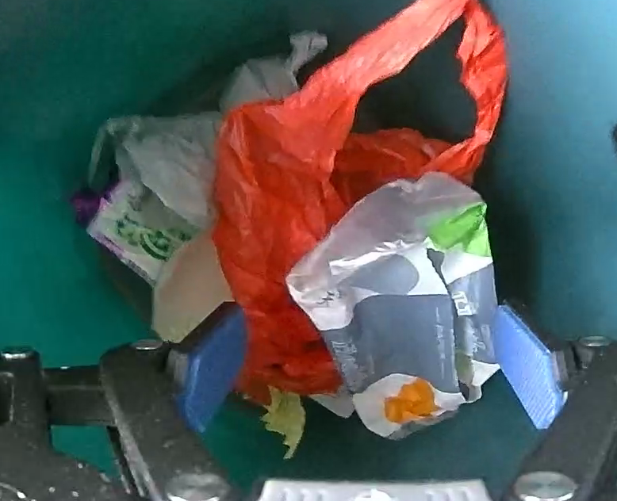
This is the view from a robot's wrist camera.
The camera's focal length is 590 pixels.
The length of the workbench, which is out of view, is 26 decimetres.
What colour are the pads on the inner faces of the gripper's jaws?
The pads on the gripper's jaws are blue.

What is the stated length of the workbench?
26 decimetres

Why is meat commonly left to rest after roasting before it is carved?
Resting allows the meat to retain more of its juices when it is carved.

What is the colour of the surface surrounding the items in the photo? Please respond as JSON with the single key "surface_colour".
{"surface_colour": "dark green to teal"}

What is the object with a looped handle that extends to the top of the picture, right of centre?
It is a crumpled plastic carrier bag.

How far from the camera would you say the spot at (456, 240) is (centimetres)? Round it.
19

